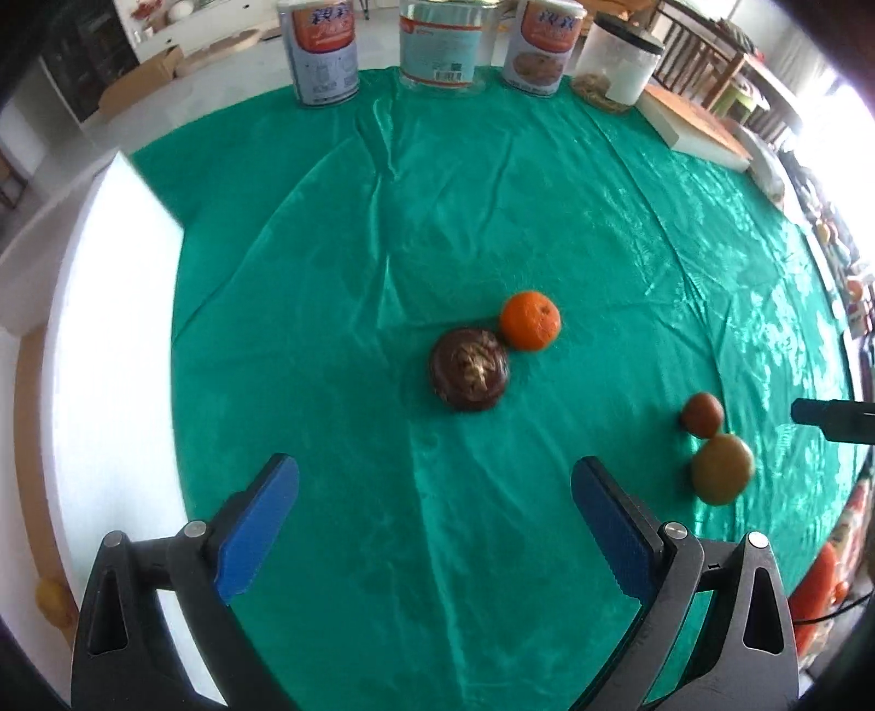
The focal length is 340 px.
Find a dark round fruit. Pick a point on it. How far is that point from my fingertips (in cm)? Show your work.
Where the fingertips would meet: at (432, 450), depth ≈ 13.1 cm
Dark round fruit: at (469, 371), depth ≈ 16.2 cm
Forward = object depth − fingertip depth = 16.2 − 13.1 = 3.1 cm
Right of the fingertips ≈ 1.8 cm
Down from the fingertips ≈ -3.0 cm
Straight-line distance = √(forward² + right² + down²) = √(3.1² + 1.8² + (-3.0)²) = 4.7 cm
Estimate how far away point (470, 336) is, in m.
0.17
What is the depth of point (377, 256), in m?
0.20
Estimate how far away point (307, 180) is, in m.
0.21
